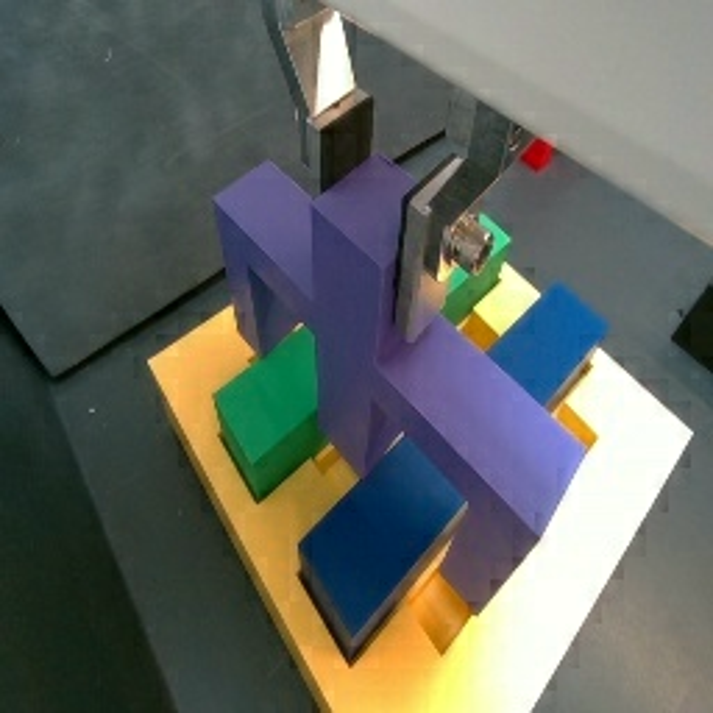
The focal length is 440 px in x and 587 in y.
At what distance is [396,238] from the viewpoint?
125 millimetres

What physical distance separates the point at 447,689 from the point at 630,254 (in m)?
0.37

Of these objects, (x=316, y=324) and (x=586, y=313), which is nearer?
(x=316, y=324)

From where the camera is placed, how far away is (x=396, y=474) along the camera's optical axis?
20.0 centimetres

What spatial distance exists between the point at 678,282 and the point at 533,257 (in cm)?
13.3

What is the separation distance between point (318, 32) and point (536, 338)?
18.1cm

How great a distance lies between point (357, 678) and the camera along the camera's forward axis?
18.5cm

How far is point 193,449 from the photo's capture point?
0.774ft

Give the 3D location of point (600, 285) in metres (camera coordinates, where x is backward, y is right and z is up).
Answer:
(-0.390, 0.227, 0.050)

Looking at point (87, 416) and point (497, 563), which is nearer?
point (497, 563)

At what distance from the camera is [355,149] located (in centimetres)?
13.8

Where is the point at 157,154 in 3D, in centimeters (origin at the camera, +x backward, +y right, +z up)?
(-33.5, -14.7, 11.9)

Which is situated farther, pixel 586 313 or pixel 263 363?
pixel 586 313

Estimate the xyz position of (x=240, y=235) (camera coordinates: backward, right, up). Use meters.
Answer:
(-0.178, -0.044, 0.038)

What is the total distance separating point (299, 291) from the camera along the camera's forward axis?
6.38 inches

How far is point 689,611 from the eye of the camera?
0.847 ft

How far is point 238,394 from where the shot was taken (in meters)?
0.22

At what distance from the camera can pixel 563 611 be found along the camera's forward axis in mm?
203

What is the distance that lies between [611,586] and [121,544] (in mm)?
297

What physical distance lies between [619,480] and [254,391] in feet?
0.66

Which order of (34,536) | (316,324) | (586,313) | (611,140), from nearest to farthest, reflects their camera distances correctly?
(611,140)
(316,324)
(34,536)
(586,313)

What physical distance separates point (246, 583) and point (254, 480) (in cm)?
6.8

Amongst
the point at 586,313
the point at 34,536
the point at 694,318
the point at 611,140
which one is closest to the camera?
the point at 611,140
